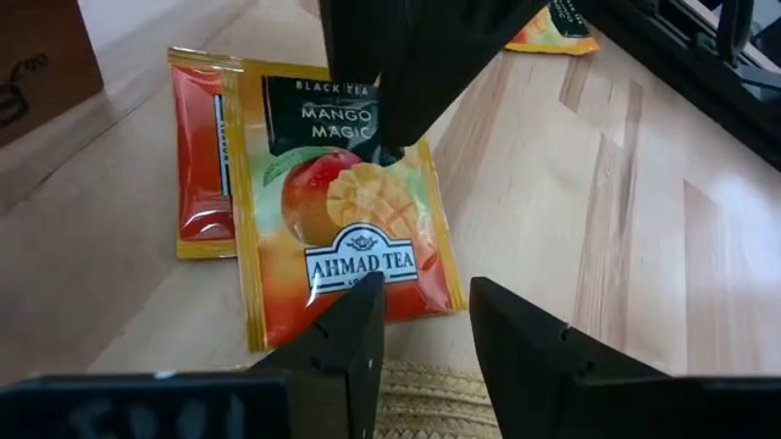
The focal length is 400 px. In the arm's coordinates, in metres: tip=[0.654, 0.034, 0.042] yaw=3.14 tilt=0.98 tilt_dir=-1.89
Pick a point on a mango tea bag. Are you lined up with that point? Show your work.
Mango tea bag: pixel (343, 238)
Going straight down, the gripper lands at: (417, 301)
Gap right in the picture ≈ -0.025 m
Gap up in the picture ≈ 0.014 m
Picture right, in the arm's axes = (cos(yaw), sin(yaw)) = (cos(3.14), sin(3.14)) = (-1.000, 0.002)
Picture up, in the arm's axes = (-sin(yaw), cos(yaw)) = (-0.002, -1.000)
Move = gap right × picture right + gap up × picture up = -0.025 × (-1.000, 0.002) + 0.014 × (-0.002, -1.000) = (0.025, -0.014) m
New position = tip + move = (0.654, 0.034) + (0.025, -0.014) = (0.679, 0.020) m
Length of the move = √(0.025² + (-0.014)²) = 0.029 m
Lined up (within 0.02 m)? 0.029 ≥ 0.02, so no
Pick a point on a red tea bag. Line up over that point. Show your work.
Red tea bag: pixel (201, 165)
Going straight down, the gripper lands at: (417, 301)
Gap right in the picture ≈ -0.065 m
Gap up in the picture ≈ 0.028 m
Picture right, in the arm's axes = (cos(yaw), sin(yaw)) = (cos(3.14), sin(3.14)) = (-1.000, 0.002)
Picture up, in the arm's axes = (-sin(yaw), cos(yaw)) = (-0.002, -1.000)
Move = gap right × picture right + gap up × picture up = -0.065 × (-1.000, 0.002) + 0.028 × (-0.002, -1.000) = (0.065, -0.028) m
New position = tip + move = (0.654, 0.034) + (0.065, -0.028) = (0.719, 0.006) m
Length of the move = √(0.065² + (-0.028)²) = 0.071 m
Already lined up (within 0.02 m)? 0.071 ≥ 0.02, so no
